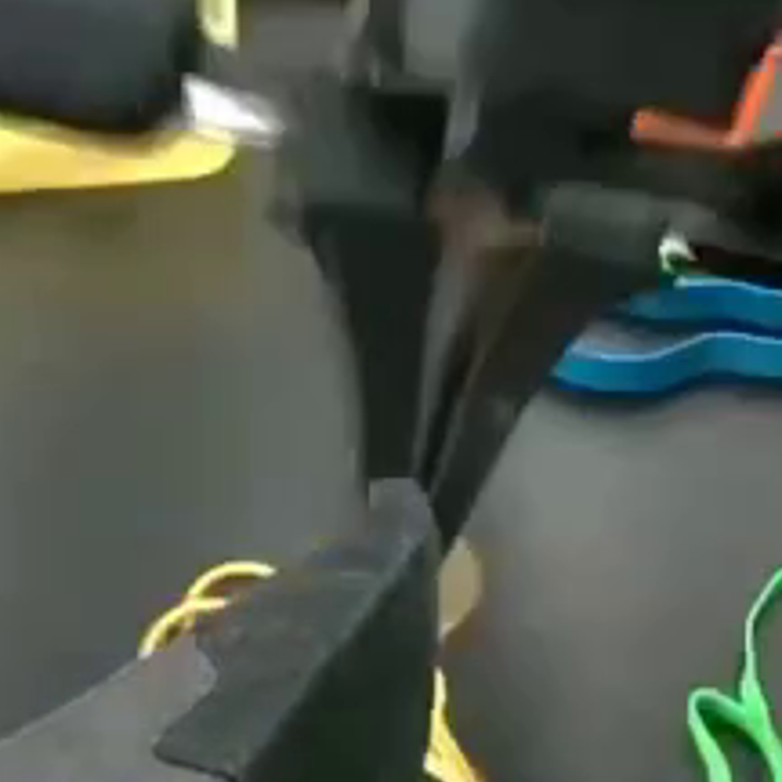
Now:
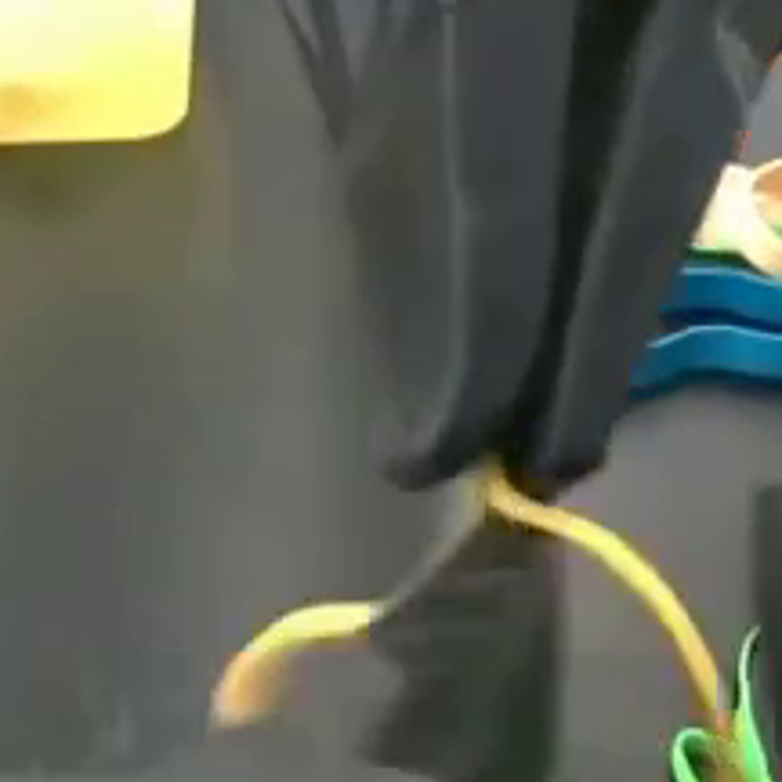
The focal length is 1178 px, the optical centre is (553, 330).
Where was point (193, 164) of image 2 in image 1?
[243, 198]
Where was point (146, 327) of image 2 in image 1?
[210, 350]
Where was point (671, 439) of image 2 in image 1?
[683, 437]
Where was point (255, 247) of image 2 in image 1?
[303, 274]
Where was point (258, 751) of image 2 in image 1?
on the gripper
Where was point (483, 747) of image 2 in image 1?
on the gripper
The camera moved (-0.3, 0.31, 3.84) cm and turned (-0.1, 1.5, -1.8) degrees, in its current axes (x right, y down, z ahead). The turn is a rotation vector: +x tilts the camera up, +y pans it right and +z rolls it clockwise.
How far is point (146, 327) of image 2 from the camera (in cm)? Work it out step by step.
Same point in image 1: (210, 350)
Lens distortion: small
Without the rotation = (210, 350) rotated by (0.1, -1.5, 1.8) degrees = (176, 337)
Disparity in x = 176 − 146 = 30 px
Pixels from centre = 176 − 553 = -377 px
Depth = (focal length × move right − pixels from centre × move ahead) ÷ disparity = (1178 × (-0.3) − (-377) × 3.84) ÷ 30 = (-353.4 − (-1447.68)) ÷ 30 = 1094.28 ÷ 30 = 36.5 cm
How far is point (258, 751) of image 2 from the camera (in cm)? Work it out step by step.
Same point in image 1: it moves with the camera, so can't triangulate
Estimated depth ≈ 6.1 cm
